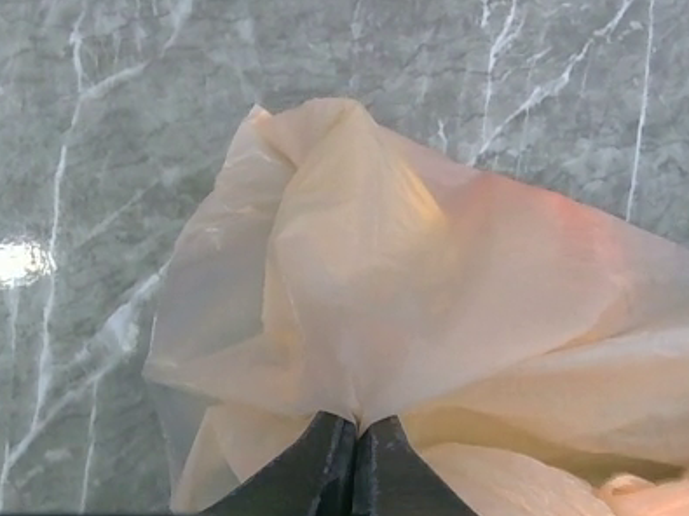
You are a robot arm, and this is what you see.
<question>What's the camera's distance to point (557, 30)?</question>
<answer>0.382m</answer>
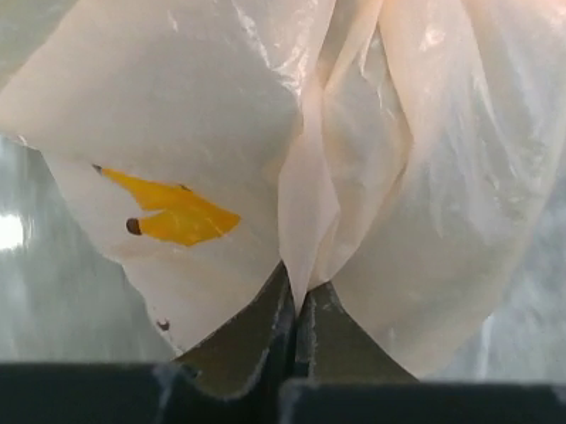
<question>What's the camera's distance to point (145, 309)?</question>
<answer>0.239m</answer>
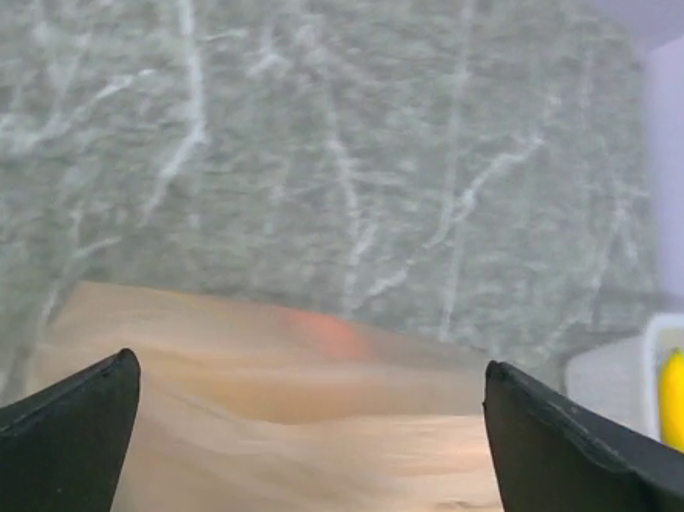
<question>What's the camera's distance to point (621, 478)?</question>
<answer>0.078m</answer>
